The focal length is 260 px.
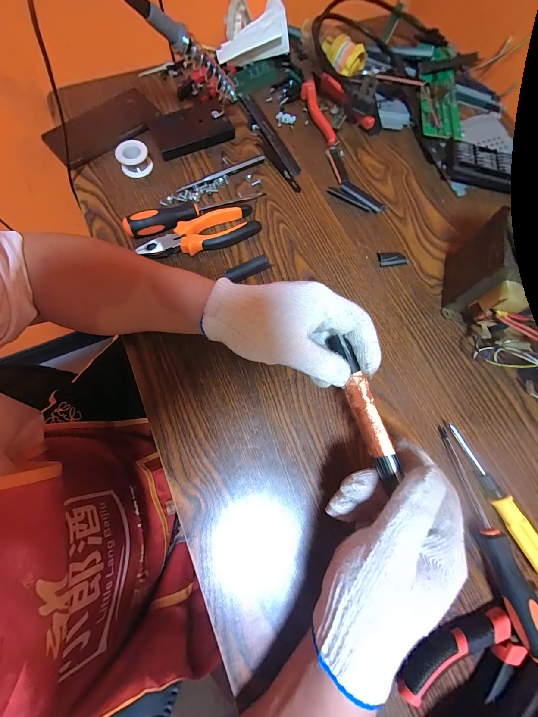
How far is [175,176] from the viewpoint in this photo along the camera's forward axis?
382 mm

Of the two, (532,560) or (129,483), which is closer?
(532,560)

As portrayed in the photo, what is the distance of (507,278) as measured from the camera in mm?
263

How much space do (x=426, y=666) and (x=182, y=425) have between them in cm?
31.0

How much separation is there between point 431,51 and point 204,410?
0.658 metres

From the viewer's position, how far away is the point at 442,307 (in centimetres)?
33.4

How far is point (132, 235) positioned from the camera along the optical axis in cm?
34.2

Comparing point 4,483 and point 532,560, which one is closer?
point 4,483

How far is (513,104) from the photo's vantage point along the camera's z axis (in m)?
0.433

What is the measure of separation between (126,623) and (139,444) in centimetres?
23.3

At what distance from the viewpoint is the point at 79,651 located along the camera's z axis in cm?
27.4

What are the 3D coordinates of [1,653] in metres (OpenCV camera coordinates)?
(-0.158, 0.175, 0.155)

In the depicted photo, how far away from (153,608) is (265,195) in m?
0.581

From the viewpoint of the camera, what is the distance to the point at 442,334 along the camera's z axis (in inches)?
12.89

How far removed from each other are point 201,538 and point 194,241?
0.335 metres

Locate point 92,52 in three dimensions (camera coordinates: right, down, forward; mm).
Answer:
(-261, -452, 387)

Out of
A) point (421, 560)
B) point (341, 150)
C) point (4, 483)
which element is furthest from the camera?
point (341, 150)

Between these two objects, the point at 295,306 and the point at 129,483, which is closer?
the point at 295,306

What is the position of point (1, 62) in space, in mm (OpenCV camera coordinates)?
(-380, -421, 372)

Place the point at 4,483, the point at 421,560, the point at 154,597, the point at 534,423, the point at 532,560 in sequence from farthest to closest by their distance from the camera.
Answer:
the point at 154,597 → the point at 534,423 → the point at 532,560 → the point at 4,483 → the point at 421,560

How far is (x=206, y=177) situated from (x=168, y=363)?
0.881 feet

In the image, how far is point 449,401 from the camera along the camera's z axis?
0.305m

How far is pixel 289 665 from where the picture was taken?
0.206 metres
